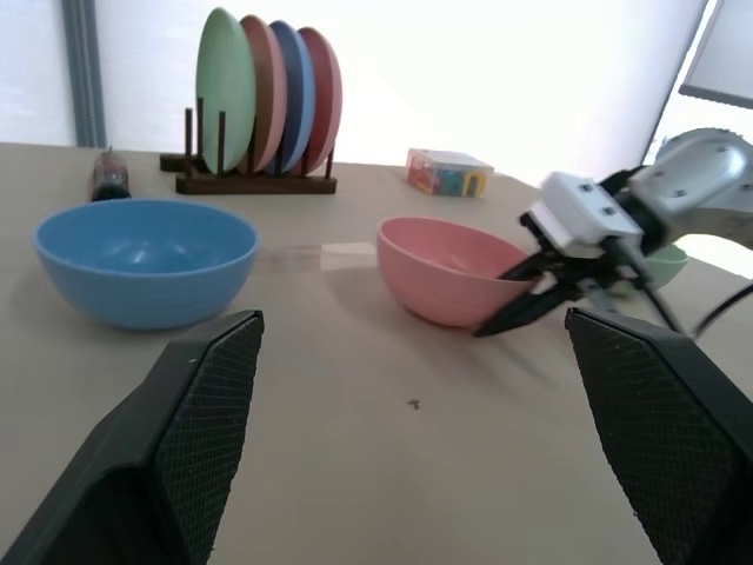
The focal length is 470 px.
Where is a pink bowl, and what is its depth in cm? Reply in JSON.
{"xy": [448, 252], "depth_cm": 42.8}
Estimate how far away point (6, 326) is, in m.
0.277
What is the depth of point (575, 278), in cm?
30.0
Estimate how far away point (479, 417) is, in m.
0.271
